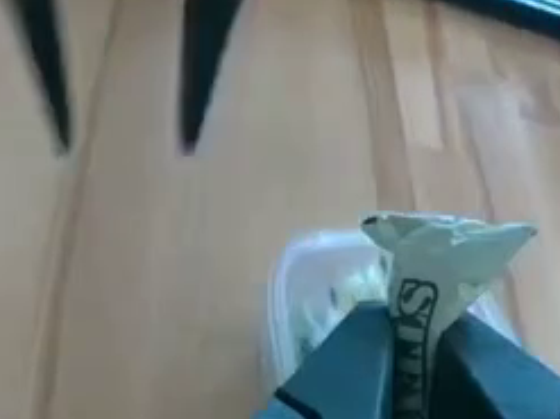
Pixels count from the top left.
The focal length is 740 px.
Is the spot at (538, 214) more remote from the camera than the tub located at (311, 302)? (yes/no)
Yes
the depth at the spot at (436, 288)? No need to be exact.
10cm
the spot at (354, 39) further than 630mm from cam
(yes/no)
No
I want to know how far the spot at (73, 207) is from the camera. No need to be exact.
31cm
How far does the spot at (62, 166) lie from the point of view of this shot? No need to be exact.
33cm
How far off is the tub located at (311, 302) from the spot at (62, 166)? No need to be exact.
13cm
